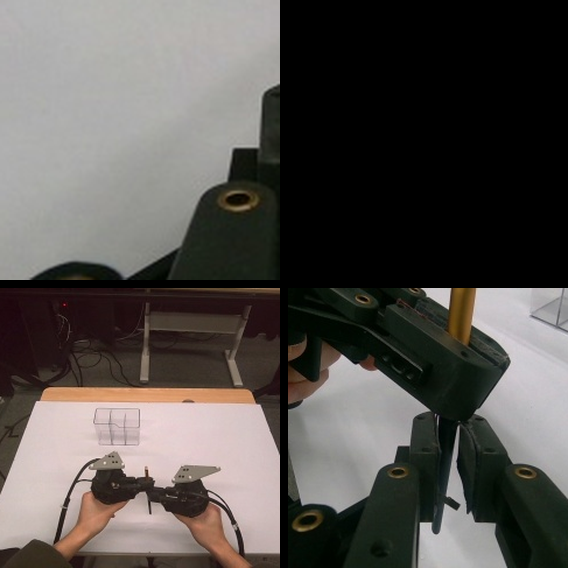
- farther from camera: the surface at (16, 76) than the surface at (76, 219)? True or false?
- True
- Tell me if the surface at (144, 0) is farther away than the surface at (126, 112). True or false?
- True
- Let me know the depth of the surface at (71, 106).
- Around 24.5 centimetres.
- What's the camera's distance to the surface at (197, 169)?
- Around 23.2 centimetres.
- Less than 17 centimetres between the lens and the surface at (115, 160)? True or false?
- False
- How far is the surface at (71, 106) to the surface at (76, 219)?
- 5.9 centimetres
